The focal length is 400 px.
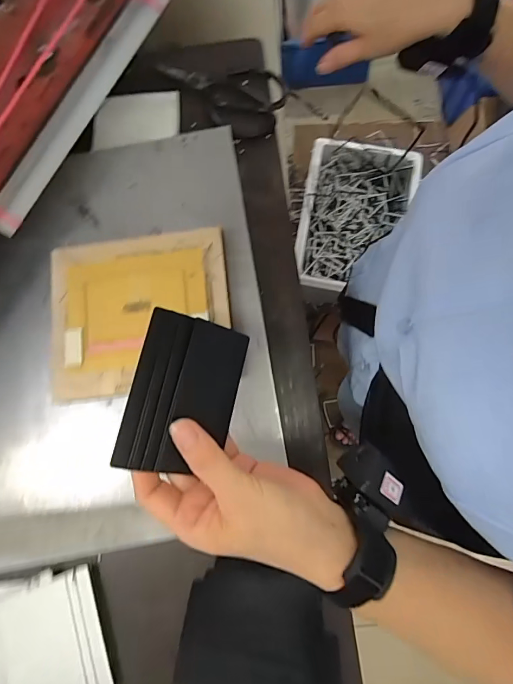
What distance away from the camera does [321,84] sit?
5.449ft

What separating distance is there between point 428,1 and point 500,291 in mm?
286

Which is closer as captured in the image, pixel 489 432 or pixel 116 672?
pixel 489 432

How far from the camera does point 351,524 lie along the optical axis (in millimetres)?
282

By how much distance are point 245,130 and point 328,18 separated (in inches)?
6.03

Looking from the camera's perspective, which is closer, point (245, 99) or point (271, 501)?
point (271, 501)

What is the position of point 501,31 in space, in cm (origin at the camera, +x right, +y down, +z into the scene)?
(22.6, -28.7, 32.9)

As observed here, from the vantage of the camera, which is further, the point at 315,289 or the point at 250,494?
the point at 315,289

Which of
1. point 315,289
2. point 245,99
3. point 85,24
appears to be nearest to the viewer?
point 85,24

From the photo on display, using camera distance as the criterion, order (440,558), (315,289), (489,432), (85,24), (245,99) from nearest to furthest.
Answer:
(489,432)
(440,558)
(85,24)
(245,99)
(315,289)

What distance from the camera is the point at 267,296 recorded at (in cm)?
45.0

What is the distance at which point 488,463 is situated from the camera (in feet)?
0.768

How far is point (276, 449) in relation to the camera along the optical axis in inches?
15.45

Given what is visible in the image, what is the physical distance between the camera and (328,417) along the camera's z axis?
1.278 metres

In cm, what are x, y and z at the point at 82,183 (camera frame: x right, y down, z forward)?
(-19.4, -17.9, 44.6)

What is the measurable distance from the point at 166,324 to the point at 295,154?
1.530 metres

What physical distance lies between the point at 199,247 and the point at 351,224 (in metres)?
0.925

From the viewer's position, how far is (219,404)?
29.4cm

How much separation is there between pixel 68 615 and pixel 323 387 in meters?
0.975

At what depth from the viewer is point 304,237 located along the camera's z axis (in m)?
1.227

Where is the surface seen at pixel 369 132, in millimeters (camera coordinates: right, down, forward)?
(439, -813, 1449)

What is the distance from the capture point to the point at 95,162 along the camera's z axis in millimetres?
445

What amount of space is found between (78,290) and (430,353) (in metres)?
0.333
